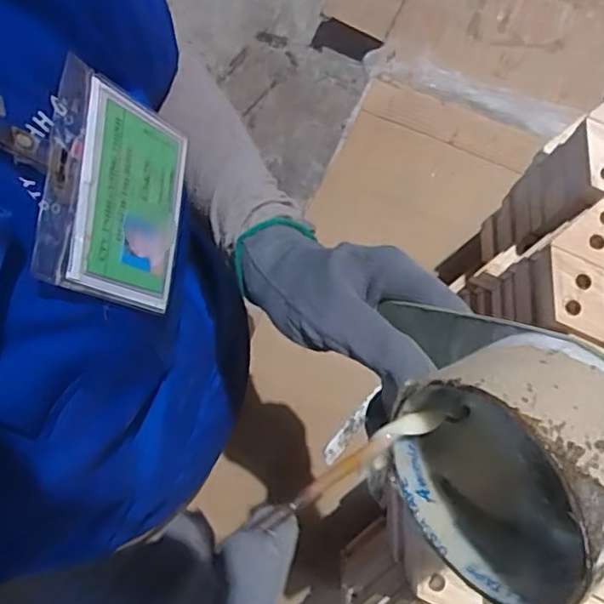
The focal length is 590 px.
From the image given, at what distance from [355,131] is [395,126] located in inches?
1.90

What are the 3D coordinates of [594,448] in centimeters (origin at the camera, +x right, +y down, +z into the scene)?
(8.3, 4.2, 16.9)

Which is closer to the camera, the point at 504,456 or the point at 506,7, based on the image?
the point at 504,456

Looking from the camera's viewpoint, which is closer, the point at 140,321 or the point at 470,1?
the point at 140,321

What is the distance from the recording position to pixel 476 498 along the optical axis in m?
0.235

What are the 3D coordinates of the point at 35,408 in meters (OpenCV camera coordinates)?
(-0.119, 0.048, 0.265)

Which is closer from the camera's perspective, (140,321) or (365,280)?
(365,280)

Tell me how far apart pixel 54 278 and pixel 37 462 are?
3.55 inches

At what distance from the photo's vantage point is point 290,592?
0.613 meters

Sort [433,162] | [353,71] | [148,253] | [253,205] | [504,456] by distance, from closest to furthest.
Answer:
[504,456] < [148,253] < [253,205] < [433,162] < [353,71]

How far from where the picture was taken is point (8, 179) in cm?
24.0

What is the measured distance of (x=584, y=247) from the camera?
37.6 cm

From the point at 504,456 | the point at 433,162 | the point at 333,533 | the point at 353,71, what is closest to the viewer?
the point at 504,456

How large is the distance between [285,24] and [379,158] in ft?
3.553

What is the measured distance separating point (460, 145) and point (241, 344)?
1.236 ft

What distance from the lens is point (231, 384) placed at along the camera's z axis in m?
0.515

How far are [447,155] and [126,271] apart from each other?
1.711 ft

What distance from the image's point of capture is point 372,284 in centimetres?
27.6

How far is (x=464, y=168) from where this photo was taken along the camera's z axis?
0.702 m

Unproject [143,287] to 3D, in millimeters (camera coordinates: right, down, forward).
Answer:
(-79, -7, 295)

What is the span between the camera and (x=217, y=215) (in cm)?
35.4

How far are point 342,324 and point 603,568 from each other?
0.459 ft

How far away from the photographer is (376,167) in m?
0.720
